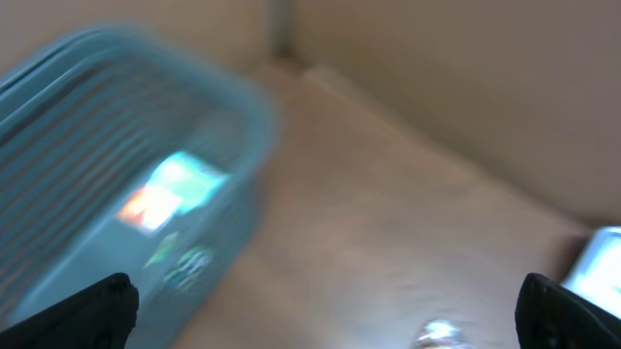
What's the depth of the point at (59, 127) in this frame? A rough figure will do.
43 cm

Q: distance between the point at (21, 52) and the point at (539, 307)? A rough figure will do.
54 cm

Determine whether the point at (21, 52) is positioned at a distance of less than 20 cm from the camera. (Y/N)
N

